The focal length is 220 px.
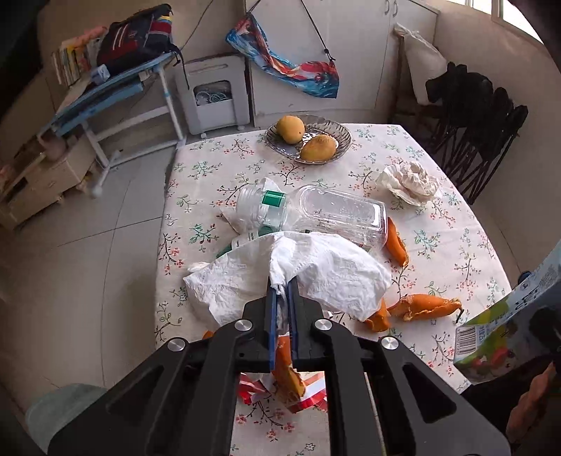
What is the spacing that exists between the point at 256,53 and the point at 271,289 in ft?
3.526

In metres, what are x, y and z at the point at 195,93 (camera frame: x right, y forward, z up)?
(-0.439, 0.908, 0.702)

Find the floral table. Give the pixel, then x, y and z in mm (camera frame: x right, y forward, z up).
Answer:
(456, 246), at (256, 234, -26)

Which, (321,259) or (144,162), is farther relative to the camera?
(144,162)

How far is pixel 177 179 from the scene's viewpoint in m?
0.312

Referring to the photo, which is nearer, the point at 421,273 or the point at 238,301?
the point at 238,301

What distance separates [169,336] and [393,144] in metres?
0.480

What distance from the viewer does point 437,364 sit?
0.498 feet

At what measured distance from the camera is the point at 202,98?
3.095 ft

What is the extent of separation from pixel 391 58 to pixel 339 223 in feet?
4.457

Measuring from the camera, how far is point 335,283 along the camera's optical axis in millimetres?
124

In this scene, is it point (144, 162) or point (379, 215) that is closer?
point (379, 215)

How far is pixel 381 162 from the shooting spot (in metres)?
0.335

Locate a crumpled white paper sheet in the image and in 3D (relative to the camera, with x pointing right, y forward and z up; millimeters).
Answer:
(316, 274), at (21, 119, -26)

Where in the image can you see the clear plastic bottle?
[337,214]

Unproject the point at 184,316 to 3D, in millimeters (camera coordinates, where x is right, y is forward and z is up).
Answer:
(-99, 198, -93)

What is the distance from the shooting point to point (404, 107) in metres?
1.030

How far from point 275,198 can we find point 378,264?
0.125 meters

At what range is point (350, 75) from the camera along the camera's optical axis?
0.969 metres

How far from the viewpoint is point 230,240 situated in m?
0.254
